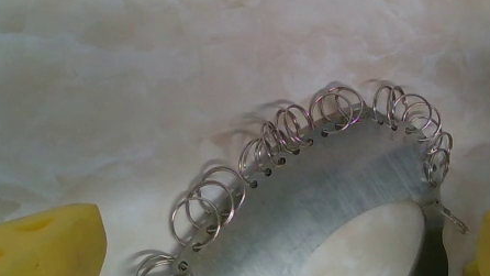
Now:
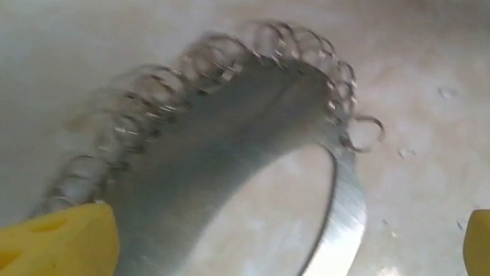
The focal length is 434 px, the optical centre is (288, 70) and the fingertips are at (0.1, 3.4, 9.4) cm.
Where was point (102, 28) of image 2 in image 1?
[254, 62]
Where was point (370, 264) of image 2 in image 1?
out of view
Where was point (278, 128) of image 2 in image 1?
[381, 178]
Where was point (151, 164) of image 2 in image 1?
[274, 187]
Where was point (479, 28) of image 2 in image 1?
out of view
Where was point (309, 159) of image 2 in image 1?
[403, 213]
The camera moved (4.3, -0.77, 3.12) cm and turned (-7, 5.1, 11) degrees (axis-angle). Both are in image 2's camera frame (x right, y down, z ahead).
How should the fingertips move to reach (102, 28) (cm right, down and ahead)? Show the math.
In image 1: (254, 62)
Lens distortion: small
With the camera's turn undone = (254, 62) rotated by (7, -5.1, -11) degrees = (208, 19)
Parallax in x = 208 - 102 = 106 px
Pixels from centre = 208 - 288 = -80 px
Depth = (focal length * move right - pixels from centre * move ahead) / parallax = (434 * 4.3 - (-80) * 3.12) / 106 = (1866.2 - (-249.6)) / 106 = 2115.8 / 106 = 20.0 cm
Right of the camera = (x - centre x) * depth / focal length = (102 - 288) * 20.0 / 434 = -8.6 cm
Down from the camera = (y - centre y) * depth / focal length = (28 - 70) * 20.0 / 434 = -1.9 cm
Offset = (right, down, depth) - fingertips = (-8.6, -1.9, 20.0) - (0.1, 3.4, 9.4) = (-8.7, -5.3, 10.6) cm
Would the fingertips close on that exact spot? no
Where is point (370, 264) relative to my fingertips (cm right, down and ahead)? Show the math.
In image 1: out of view, so can't triangulate
Depth: about 22.3 cm
Right of the camera = (x - centre x) * depth / focal length = (370 - 288) * 22.3 / 434 = 4.2 cm
Down from the camera = (y - centre y) * depth / focal length = (264 - 70) * 22.3 / 434 = 10.0 cm
Offset = (right, down, depth) - fingertips = (4.2, 10.0, 22.3) - (0.1, 3.4, 9.4) = (4.1, 6.6, 12.9) cm
Would the fingertips close on that exact spot? no
